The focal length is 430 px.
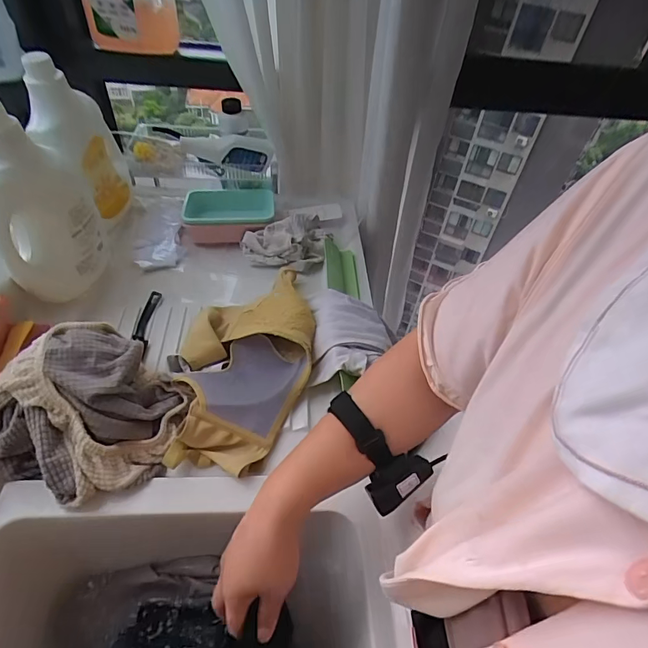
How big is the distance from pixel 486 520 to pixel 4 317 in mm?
690

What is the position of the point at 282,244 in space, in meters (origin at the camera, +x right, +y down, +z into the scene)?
(-0.077, -0.147, 0.787)

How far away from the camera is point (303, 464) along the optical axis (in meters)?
0.421

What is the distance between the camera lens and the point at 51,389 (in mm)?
504

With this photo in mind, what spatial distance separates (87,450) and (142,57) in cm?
76.2

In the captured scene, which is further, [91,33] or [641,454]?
[91,33]

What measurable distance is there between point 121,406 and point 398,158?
691 mm

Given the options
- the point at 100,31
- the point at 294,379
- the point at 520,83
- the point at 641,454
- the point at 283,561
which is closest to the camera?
the point at 641,454

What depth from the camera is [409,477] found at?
1.422ft

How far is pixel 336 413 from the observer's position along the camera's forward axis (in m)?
0.435

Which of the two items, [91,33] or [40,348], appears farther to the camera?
[91,33]

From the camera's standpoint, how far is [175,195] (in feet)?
3.029

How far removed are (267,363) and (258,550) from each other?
276 mm

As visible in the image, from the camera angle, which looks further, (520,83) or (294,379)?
(520,83)

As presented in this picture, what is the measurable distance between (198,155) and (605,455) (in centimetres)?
87.8

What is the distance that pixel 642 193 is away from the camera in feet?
0.716

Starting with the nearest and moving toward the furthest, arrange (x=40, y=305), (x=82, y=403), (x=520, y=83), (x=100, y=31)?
(x=82, y=403), (x=40, y=305), (x=100, y=31), (x=520, y=83)

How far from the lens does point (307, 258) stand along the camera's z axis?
80.6 centimetres

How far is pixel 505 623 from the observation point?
0.746ft

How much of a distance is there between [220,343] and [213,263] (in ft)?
0.792

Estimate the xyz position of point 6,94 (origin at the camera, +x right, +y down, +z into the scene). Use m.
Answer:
(-0.531, -0.384, 0.714)

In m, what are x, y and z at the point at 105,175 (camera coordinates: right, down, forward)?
(-0.399, -0.271, 0.779)

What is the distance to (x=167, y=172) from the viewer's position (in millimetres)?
912
